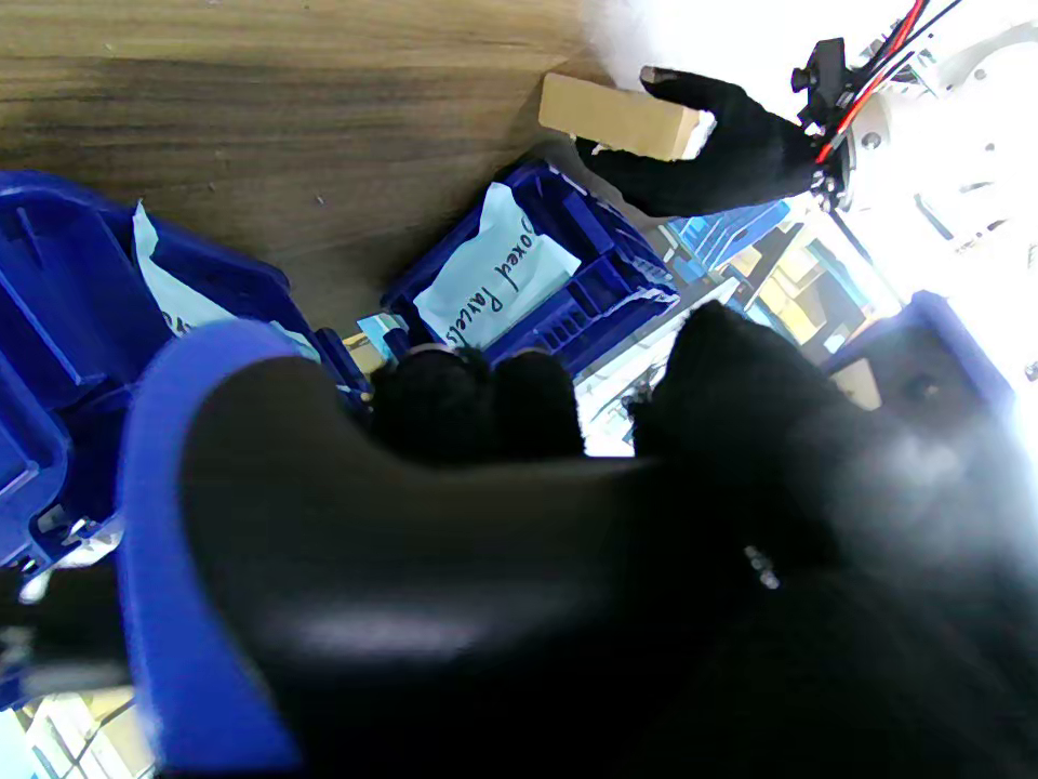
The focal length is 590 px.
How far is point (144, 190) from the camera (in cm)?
27.4
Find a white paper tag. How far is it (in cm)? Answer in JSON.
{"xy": [510, 266], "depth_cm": 47.8}
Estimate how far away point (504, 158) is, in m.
0.465
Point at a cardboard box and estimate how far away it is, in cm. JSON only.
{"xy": [635, 122], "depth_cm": 39.0}
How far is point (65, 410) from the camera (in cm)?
18.4
